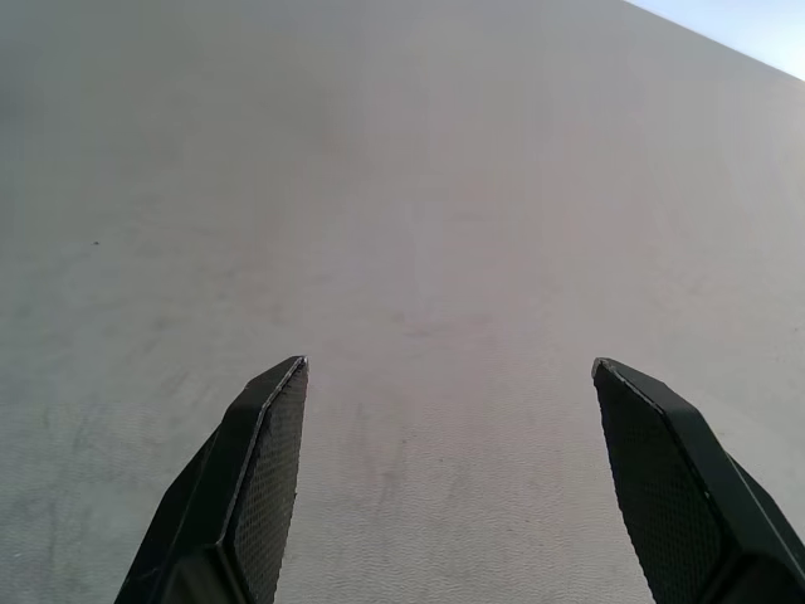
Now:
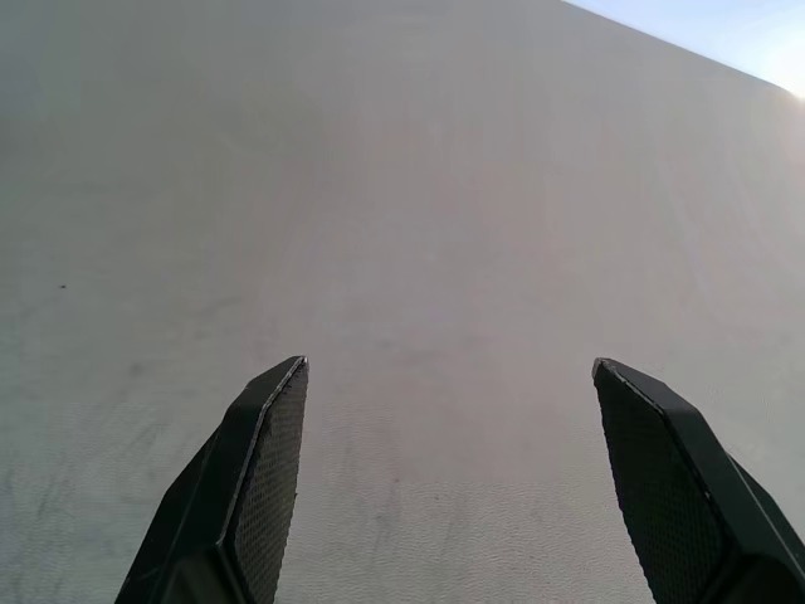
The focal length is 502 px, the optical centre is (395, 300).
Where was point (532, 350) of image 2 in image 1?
[540, 329]
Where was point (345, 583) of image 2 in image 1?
[348, 532]
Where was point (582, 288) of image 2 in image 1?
[594, 273]
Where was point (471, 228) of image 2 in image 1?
[487, 209]
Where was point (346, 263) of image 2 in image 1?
[363, 236]
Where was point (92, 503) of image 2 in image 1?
[117, 444]
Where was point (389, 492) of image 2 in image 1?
[394, 453]
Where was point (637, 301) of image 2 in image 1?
[647, 289]
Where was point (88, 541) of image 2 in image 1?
[113, 478]
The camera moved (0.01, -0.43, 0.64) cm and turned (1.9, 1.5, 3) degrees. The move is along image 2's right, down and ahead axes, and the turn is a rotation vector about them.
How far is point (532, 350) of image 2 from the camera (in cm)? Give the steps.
Match in image 1: (540, 329)
Lens distortion: small
Corrected for the turn = (540, 329) rotated by (-1.9, -1.5, -3) degrees = (528, 338)
Shift in y = 338 - 350 = -12 px
Pixels from centre = 338 - 300 = 38 px
Depth = (focal length × move down - pixels from centre × move ahead) / shift = (502 × (-0.43) - 38 × 0.64) / (-12) = (-215.86 - 24.32) / (-12) = -240.18 / (-12) = 20.0 cm
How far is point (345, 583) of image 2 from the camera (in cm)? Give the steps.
Match in image 1: (348, 532)
Lens distortion: small
Corrected for the turn = (348, 532) rotated by (-1.9, -1.5, -3) degrees = (347, 556)
Shift in y = 556 - 583 = -27 px
Pixels from centre = 556 - 300 = 256 px
Depth = (focal length × move down - pixels from centre × move ahead) / shift = (502 × (-0.43) - 256 × 0.64) / (-27) = (-215.86 - 163.84) / (-27) = -379.7 / (-27) = 14.1 cm
